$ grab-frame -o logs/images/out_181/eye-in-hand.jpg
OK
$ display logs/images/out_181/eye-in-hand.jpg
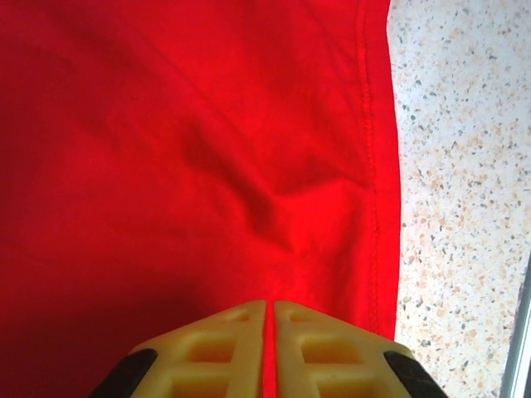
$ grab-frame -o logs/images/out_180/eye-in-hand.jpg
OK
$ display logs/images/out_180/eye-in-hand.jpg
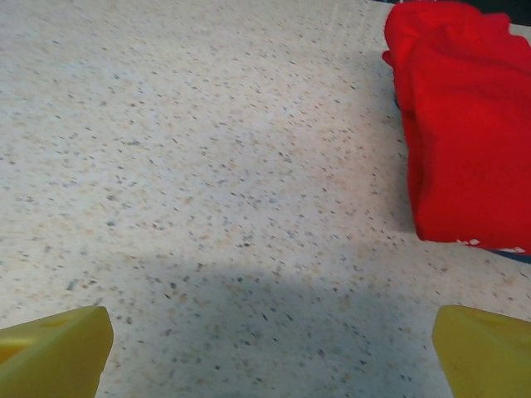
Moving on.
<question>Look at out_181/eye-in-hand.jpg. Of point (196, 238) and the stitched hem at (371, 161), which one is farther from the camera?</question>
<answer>the stitched hem at (371, 161)</answer>
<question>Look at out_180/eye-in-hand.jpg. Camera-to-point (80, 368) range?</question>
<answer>0.080m</answer>
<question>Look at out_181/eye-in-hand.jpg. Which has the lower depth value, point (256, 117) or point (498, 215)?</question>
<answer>point (256, 117)</answer>
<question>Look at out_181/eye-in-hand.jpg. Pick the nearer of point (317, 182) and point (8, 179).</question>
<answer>point (8, 179)</answer>
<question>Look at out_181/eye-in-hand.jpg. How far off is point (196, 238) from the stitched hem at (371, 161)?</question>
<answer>0.084m</answer>
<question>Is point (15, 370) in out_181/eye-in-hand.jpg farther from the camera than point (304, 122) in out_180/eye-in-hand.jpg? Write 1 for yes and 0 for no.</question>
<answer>0</answer>
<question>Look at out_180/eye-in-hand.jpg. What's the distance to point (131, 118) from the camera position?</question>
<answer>0.223m</answer>
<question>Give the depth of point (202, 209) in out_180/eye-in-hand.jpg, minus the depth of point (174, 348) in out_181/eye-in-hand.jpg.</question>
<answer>0.122m</answer>
